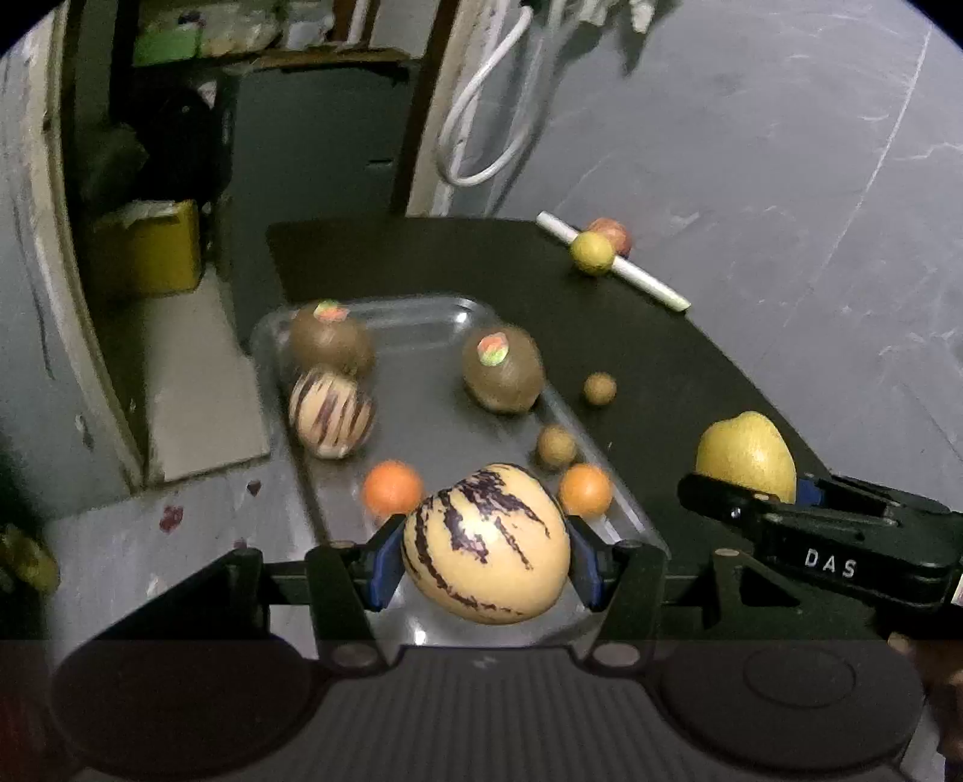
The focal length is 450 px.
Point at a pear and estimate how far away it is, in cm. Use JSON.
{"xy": [744, 449], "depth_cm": 18.9}
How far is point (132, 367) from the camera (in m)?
1.083
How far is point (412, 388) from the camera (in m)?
0.323
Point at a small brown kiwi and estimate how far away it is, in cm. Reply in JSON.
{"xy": [325, 337], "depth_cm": 26.5}
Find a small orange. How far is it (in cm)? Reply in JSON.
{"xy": [587, 487], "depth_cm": 26.3}
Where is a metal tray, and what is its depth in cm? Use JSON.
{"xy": [429, 424], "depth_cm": 30.5}
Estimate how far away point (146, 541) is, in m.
0.809
